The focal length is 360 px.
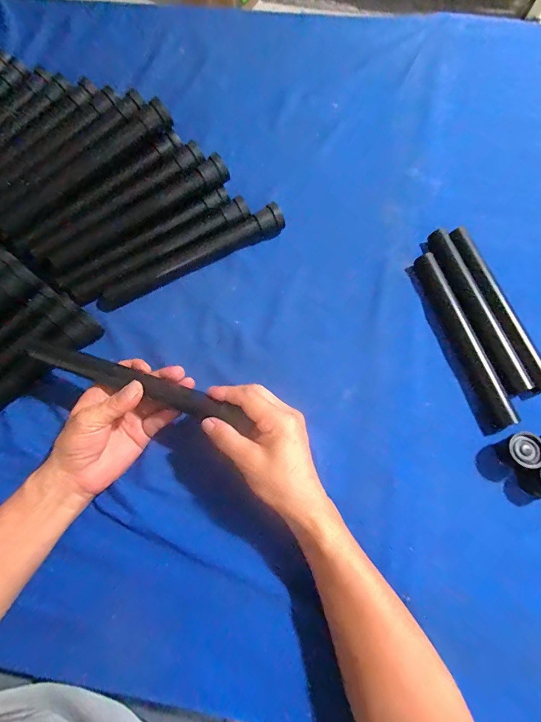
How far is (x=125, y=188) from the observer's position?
458 mm

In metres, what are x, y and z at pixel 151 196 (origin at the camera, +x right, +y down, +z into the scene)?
(-0.152, -0.210, 0.463)

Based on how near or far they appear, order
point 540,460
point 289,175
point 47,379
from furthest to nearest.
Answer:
point 289,175, point 47,379, point 540,460

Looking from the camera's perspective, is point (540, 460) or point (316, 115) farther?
point (316, 115)

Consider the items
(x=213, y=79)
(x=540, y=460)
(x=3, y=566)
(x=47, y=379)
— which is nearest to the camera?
(x=3, y=566)

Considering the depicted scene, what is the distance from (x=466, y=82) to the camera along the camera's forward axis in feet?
1.84

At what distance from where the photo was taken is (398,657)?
0.28 m

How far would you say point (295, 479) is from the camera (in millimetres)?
316

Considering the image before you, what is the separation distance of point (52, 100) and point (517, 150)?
63.4 cm

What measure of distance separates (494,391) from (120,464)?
0.41m

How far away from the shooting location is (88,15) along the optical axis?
25.36 inches

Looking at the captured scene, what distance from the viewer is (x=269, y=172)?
1.680 ft

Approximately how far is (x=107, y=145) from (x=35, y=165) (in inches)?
3.61

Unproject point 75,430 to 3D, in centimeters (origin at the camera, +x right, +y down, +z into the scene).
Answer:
(-18.0, 6.4, 33.4)

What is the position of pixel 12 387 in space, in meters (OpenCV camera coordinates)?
(-0.299, 0.030, 0.419)

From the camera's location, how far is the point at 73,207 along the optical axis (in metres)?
0.45

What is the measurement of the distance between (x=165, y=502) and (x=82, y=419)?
0.13 meters

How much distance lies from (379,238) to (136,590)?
504 millimetres

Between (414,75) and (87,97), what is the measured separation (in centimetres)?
48.6

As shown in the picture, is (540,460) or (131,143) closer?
(540,460)

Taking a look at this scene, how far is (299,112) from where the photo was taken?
1.823 feet

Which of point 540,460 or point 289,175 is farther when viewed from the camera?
point 289,175

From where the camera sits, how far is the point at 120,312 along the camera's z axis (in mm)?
453
